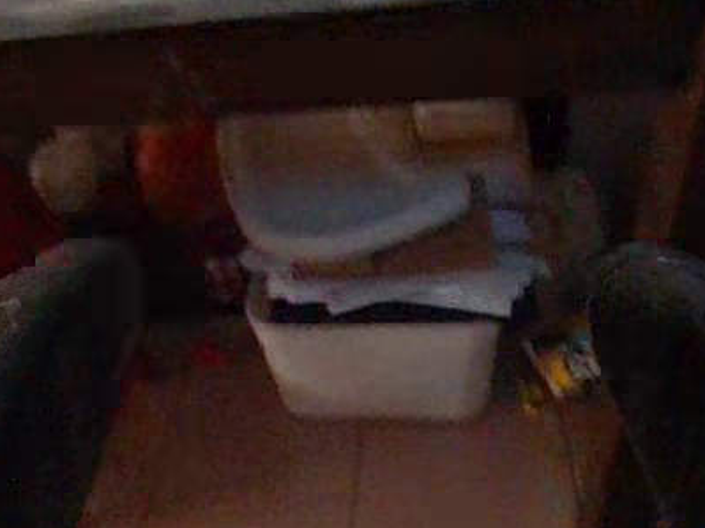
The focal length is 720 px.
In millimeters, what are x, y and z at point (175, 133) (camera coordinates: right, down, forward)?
(-260, -192, 1040)

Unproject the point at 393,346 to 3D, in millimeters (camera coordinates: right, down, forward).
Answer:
(48, 100, 875)

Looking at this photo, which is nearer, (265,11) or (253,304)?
(265,11)

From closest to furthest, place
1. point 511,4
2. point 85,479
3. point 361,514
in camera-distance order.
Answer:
1. point 85,479
2. point 511,4
3. point 361,514

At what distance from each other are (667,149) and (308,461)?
622 millimetres

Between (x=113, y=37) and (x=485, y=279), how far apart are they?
0.560 meters

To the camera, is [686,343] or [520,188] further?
[520,188]

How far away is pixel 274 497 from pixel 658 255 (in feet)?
2.846

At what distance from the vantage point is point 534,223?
93.9 cm

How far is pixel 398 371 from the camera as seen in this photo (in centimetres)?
91.9

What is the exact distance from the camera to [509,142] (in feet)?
3.318

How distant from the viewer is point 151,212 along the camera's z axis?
3.672 ft

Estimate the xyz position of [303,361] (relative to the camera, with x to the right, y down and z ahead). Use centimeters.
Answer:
(-6.3, 12.3, 91.6)

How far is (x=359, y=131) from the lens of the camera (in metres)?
1.014

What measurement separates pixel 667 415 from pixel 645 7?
0.350 metres

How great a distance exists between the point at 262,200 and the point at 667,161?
1.840ft

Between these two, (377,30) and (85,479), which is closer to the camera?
(85,479)

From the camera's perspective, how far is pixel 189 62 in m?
0.405

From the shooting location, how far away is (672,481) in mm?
82

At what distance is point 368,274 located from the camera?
88.3 centimetres

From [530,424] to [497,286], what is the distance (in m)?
0.211

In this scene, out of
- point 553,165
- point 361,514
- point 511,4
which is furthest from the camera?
point 553,165

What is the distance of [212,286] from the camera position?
45.40 inches
